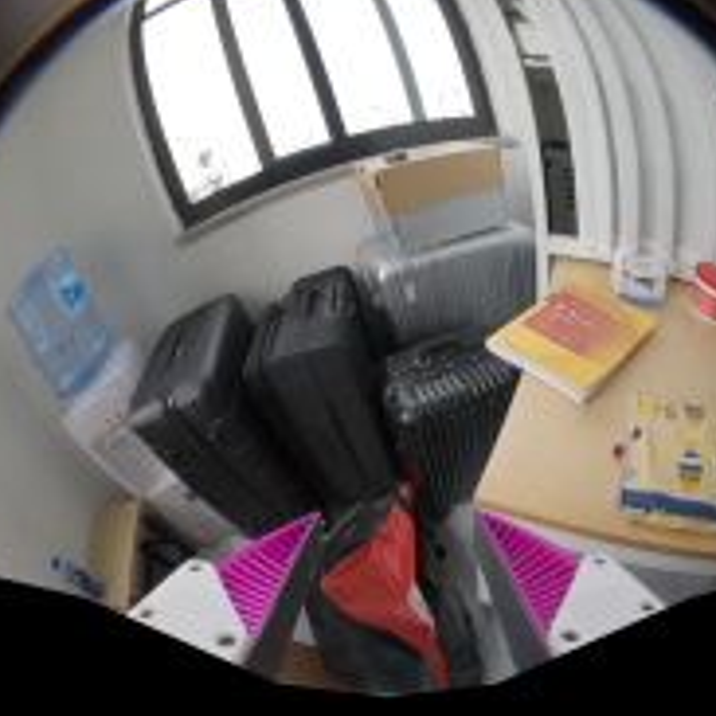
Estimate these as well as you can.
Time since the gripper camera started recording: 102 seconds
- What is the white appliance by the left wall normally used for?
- Dispensing drinking water
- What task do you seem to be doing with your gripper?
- Picking up or placing a black and red bag
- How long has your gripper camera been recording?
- 102 seconds
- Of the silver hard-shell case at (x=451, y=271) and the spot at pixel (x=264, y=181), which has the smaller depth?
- The silver hard-shell case at (x=451, y=271).
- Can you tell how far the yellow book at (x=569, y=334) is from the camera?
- 405 millimetres.
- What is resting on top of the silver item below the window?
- It is a cardboard box.
